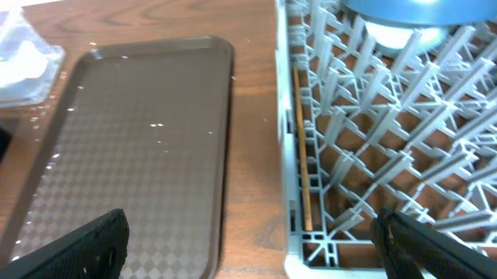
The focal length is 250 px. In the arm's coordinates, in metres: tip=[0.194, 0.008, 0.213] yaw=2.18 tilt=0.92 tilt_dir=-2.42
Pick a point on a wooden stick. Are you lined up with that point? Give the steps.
Wooden stick: pixel (304, 174)
Spot straight below the gripper: (274, 257)
Offset right in the image ~ 0.042 m
Offset up in the image ~ 0.091 m
Image right, in the arm's axes = (cos(yaw), sin(yaw)) = (cos(2.18), sin(2.18)) = (-0.572, 0.820)
Image up, in the arm's axes = (-sin(yaw), cos(yaw)) = (-0.820, -0.572)
Move = offset right * image right + offset up * image up = 0.042 * (-0.572, 0.820) + 0.091 * (-0.820, -0.572) = (-0.099, -0.018) m
Target = tip + move = (0.194, 0.008) + (-0.099, -0.018) = (0.095, -0.010) m
Distance to move = sqrt((-0.099)**2 + (-0.018)**2) = 0.101 m
Lined up (within 0.02 m)? 0.101 >= 0.02, so no
